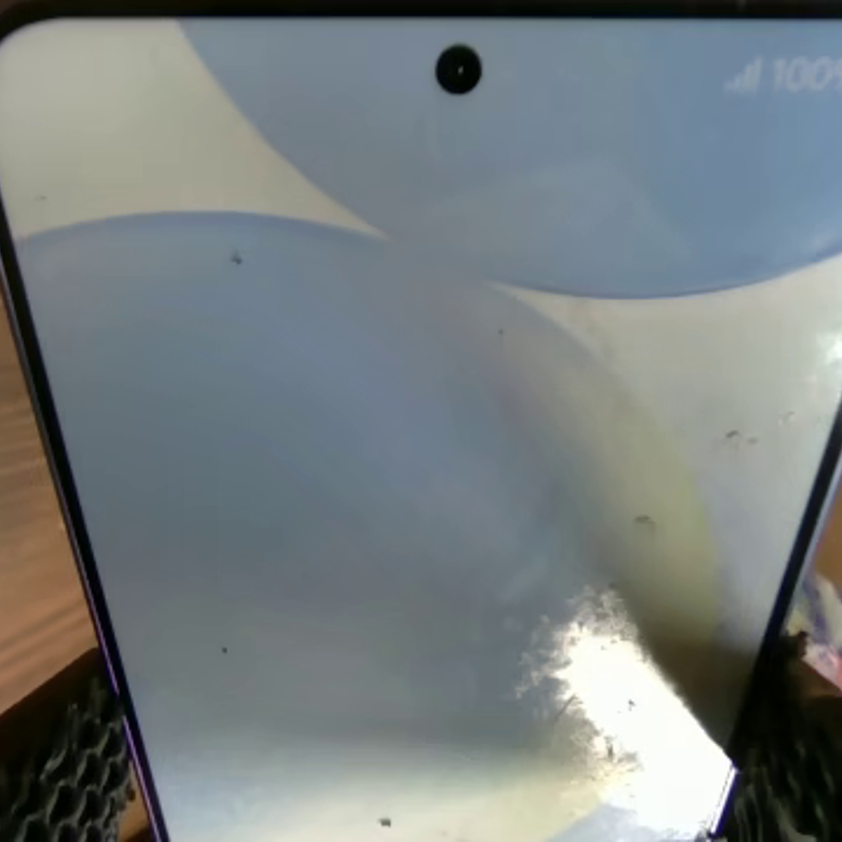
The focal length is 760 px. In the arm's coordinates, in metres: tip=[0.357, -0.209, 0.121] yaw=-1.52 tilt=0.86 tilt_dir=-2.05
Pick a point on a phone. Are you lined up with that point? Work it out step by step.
Phone: pixel (454, 260)
Where the gripper would land if lowered straight down: (398, 691)
Gap right in the picture ≈ 0.012 m
Gap up in the picture ≈ 0.056 m
Picture right, in the arm's axes = (cos(yaw), sin(yaw)) = (cos(-1.52), sin(-1.52)) = (0.051, -0.999)
Picture up, in the arm's axes = (-sin(yaw), cos(yaw)) = (0.999, 0.051)
Move = gap right × picture right + gap up × picture up = 0.012 × (0.051, -0.999) + 0.056 × (0.999, 0.051) = (0.057, -0.009) m
Goal = tip + move = (0.357, -0.209) + (0.057, -0.009) = (0.414, -0.218) m
Length of the move = √(0.057² + (-0.009)²) = 0.058 m
Lined up (within 0.02 m)? 0.058 ≥ 0.02, so no
